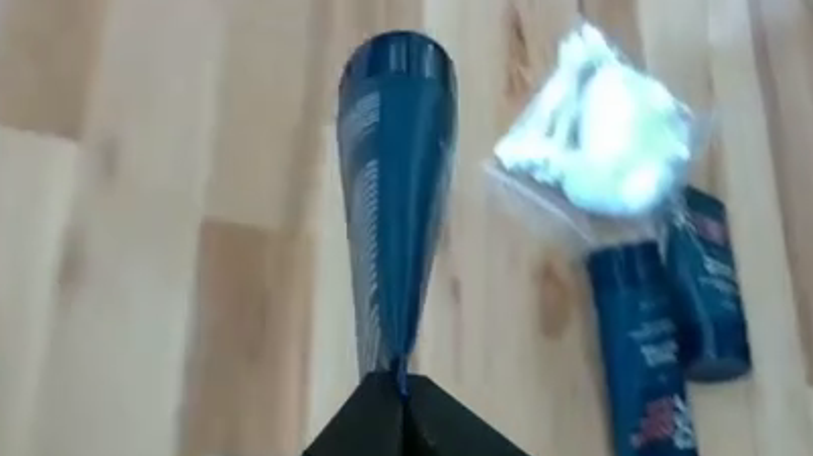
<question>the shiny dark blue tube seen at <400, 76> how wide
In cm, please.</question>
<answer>1.8</answer>
